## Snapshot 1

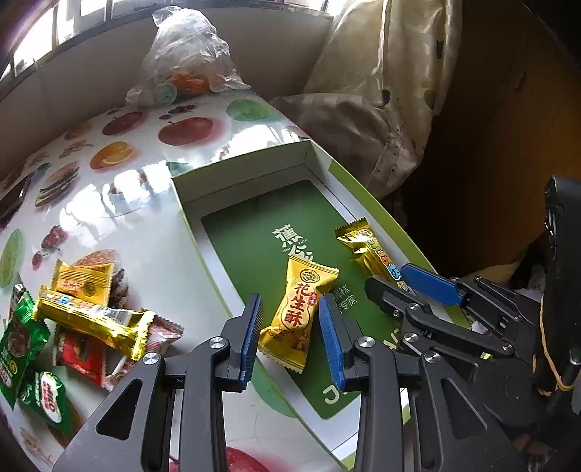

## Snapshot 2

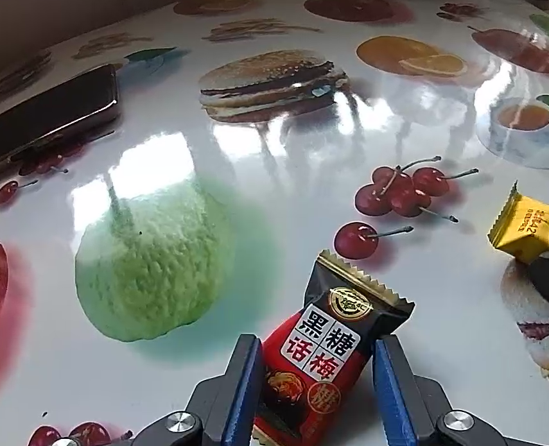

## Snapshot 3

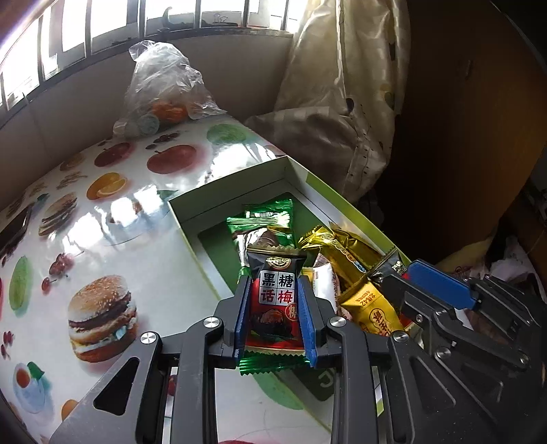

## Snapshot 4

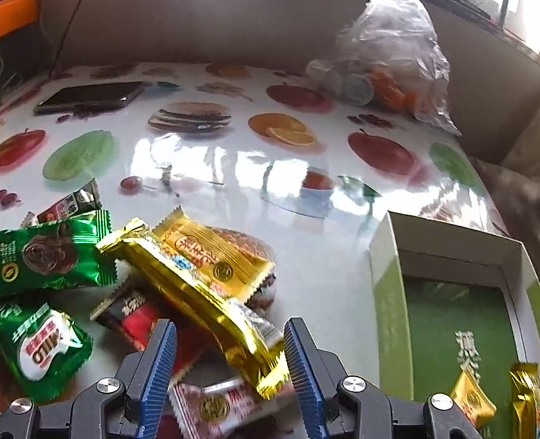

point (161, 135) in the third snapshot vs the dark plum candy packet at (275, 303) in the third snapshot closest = dark plum candy packet at (275, 303) in the third snapshot
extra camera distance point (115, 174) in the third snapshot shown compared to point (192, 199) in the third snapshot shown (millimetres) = 65
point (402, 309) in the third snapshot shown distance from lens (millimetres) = 98
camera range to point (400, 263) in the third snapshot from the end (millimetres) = 150
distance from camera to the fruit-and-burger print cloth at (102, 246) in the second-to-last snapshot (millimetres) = 179
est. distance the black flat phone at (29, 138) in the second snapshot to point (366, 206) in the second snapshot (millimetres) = 214
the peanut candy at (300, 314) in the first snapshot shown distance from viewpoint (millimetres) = 136
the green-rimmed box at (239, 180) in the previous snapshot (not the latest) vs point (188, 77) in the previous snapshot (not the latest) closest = green-rimmed box at (239, 180) in the previous snapshot (not the latest)
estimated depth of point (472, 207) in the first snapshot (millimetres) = 582
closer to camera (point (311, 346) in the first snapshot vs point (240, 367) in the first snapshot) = point (240, 367) in the first snapshot
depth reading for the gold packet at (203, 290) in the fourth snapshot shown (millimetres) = 142
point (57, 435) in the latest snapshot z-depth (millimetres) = 49
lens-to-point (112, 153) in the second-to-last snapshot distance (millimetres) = 299
